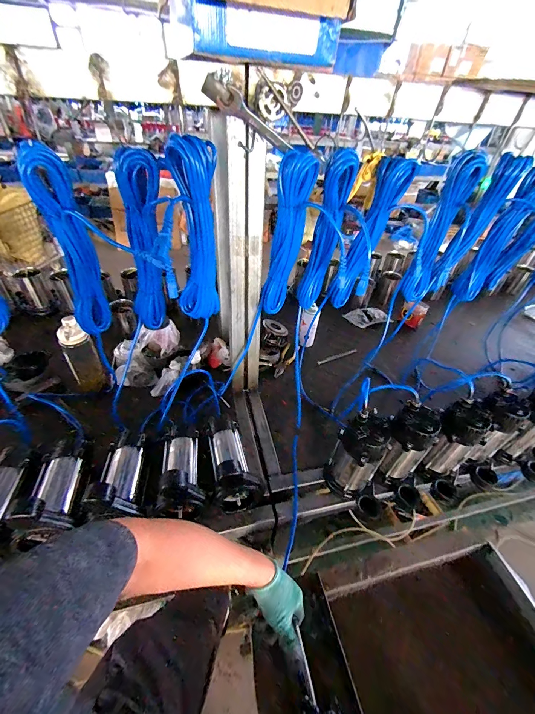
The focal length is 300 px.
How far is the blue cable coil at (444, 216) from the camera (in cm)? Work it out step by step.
Opposite edges: (477, 150), (404, 298)
Physical size ≈ 40.9 cm
Apparent size = √((477 - 404)² + (298 - 150)²) = 165 px
Distance from the camera = focal length × physical size / apparent size = 300 × 40.9 / 165 = 74.4 cm
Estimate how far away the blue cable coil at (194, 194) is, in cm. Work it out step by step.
Opposite edges: (189, 134), (192, 319)
Physical size ≈ 37.0 cm
Apparent size = √((192 - 189)² + (319 - 134)²) = 185 px
Distance from the camera = focal length × physical size / apparent size = 300 × 37.0 / 185 = 60.0 cm
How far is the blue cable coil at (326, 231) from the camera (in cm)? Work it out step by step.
Opposite edges: (348, 148), (302, 308)
Physical size ≈ 37.0 cm
Apparent size = √((348 - 302)² + (308 - 148)²) = 166 px
Distance from the camera = focal length × physical size / apparent size = 300 × 37.0 / 166 = 66.9 cm
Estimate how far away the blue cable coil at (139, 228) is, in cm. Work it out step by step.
Opposite edges: (135, 147), (144, 325)
Physical size ≈ 34.6 cm
Apparent size = √((144 - 135)² + (325 - 147)²) = 178 px
Distance from the camera = focal length × physical size / apparent size = 300 × 34.6 / 178 = 58.3 cm
